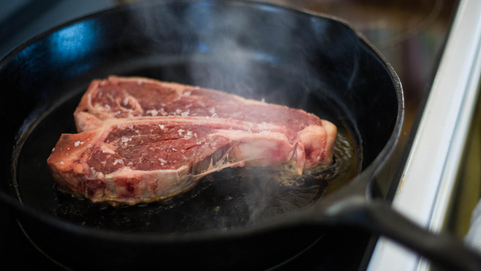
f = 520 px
<question>How much larger is the depth of the surface at (209, 26) than that of the t-bone steak seen at (177, 138)?
Options: 12.1 cm | 6.5 cm</question>
<answer>12.1 cm</answer>
<question>Work out how far the surface at (447, 94) is from the camera's viewpoint.
Options: 24.1 cm | 38.3 cm</question>
<answer>38.3 cm</answer>
<question>How far is the t-bone steak seen at (177, 138) to the surface at (30, 79)?
Options: 14.6 cm | 28.6 cm</question>
<answer>14.6 cm</answer>
<question>Length of the straight line joining the surface at (86, 107) and the surface at (209, 26)?
Options: 15.3 cm | 31.0 cm</question>
<answer>15.3 cm</answer>
<question>What depth does the camera see the surface at (30, 79) at?
Options: 21.5 cm | 10.9 cm | 42.4 cm</question>
<answer>42.4 cm</answer>
<question>Give me the range from the camera to the surface at (86, 107).
Options: 70.0 cm | 39.3 cm</question>
<answer>39.3 cm</answer>
